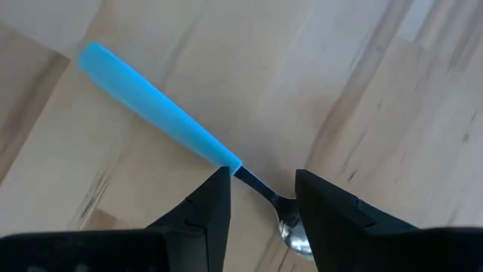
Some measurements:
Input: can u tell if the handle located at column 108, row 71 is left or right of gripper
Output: left
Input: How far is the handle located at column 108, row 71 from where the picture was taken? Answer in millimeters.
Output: about 104 mm
